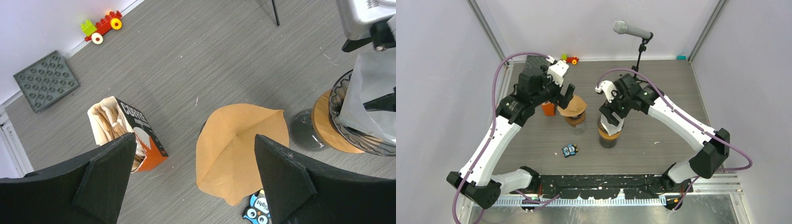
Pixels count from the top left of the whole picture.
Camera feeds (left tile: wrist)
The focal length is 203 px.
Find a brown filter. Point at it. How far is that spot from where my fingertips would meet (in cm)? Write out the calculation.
Where the fingertips would meet: pixel (194, 137), depth ~ 14.9 cm
Brown filter: pixel (238, 144), depth ~ 28.0 cm
Ahead = object depth - fingertip depth = 28.0 - 14.9 = 13.1 cm
Right of the fingertips ~ 5.9 cm
Down from the fingertips ~ 2.5 cm
Straight-line distance = sqrt(ahead**2 + right**2 + down**2) = sqrt(13.1**2 + 5.9**2 + 2.5**2) = 14.6 cm
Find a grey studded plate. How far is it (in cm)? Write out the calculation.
Position in the image: (46, 80)
Edge pixels: (24, 94), (69, 67)
Span in the image = sqrt((69 - 24)**2 + (94 - 67)**2) = 52 px
True span ~ 13.1 cm
Distance = focal length * true span / span in the image = 203 * 13.1 / 52 = 51.1 cm
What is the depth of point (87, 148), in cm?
49.3
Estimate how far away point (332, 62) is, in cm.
45.0
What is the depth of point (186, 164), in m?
0.450
